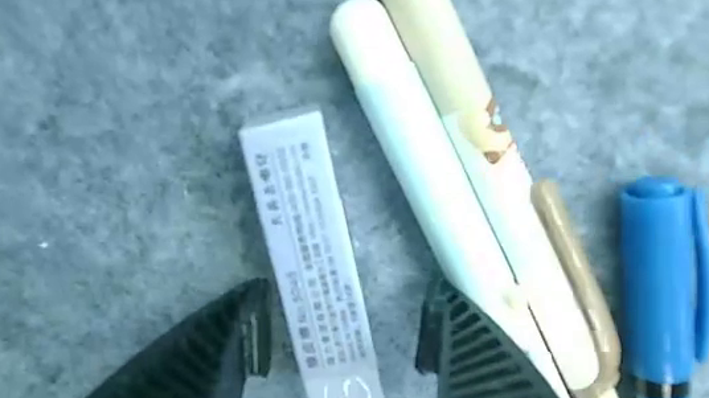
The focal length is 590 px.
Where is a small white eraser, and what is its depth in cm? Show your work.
Location: (310, 263)
Opposite edges: (275, 272), (353, 254)
Apparent size = √((353 − 275)² + (272 − 254)²) = 80 px
Physical size ≈ 1.7 cm
Depth = focal length × physical size / apparent size = 590 × 1.7 / 80 = 12.5 cm
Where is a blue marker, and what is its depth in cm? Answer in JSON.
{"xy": [664, 288], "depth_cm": 11.6}
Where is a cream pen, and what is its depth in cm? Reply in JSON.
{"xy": [430, 39], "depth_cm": 11.1}
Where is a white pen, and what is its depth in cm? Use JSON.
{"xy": [417, 169], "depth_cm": 11.5}
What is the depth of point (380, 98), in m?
0.113
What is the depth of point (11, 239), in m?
0.132
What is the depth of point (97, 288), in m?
0.133
